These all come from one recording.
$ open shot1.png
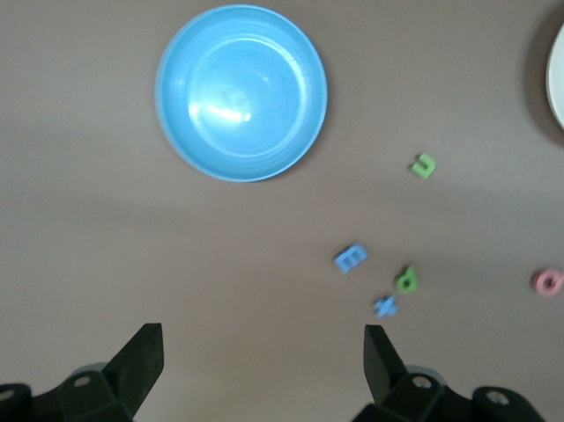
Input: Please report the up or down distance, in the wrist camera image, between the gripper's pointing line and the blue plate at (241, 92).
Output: up: 18.8cm
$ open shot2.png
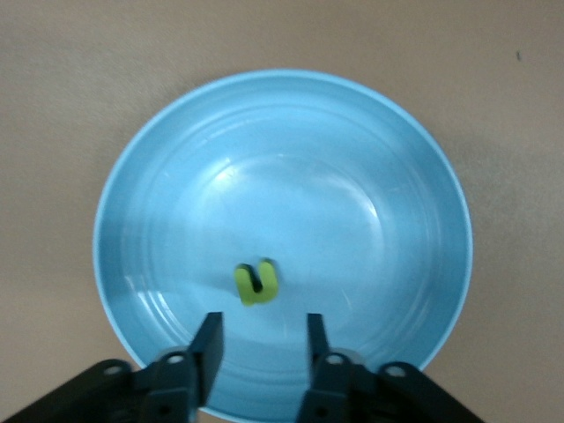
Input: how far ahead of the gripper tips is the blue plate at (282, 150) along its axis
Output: approx. 3.0cm
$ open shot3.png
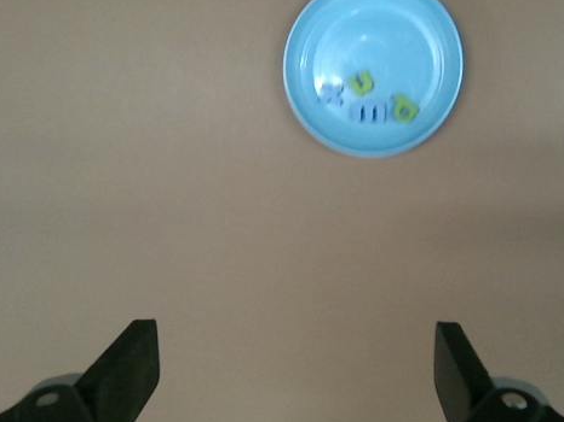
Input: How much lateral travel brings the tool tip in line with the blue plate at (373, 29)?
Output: right: 6.4cm
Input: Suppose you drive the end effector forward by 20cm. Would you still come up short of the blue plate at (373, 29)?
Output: yes
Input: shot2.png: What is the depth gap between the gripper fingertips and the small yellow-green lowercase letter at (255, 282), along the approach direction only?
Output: approx. 4.0cm
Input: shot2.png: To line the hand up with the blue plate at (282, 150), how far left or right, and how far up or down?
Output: right: 0.9cm; up: 9.5cm
